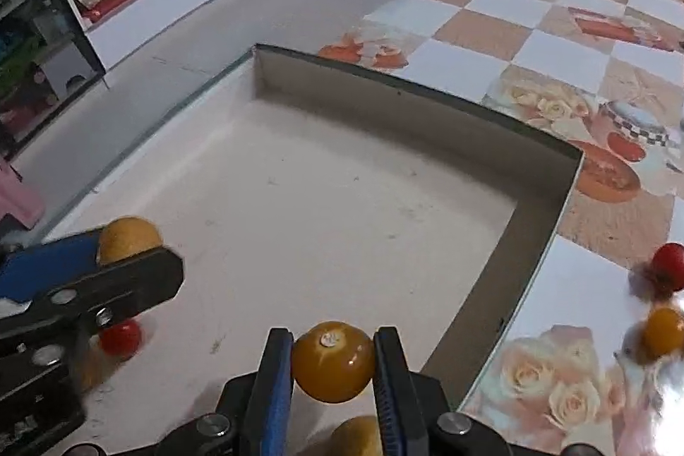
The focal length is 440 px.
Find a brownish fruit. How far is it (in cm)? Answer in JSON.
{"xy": [331, 361], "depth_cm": 10.7}
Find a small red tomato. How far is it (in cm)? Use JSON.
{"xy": [123, 339], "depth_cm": 16.6}
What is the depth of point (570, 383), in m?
0.14
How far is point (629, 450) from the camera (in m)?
0.12
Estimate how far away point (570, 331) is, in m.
0.16
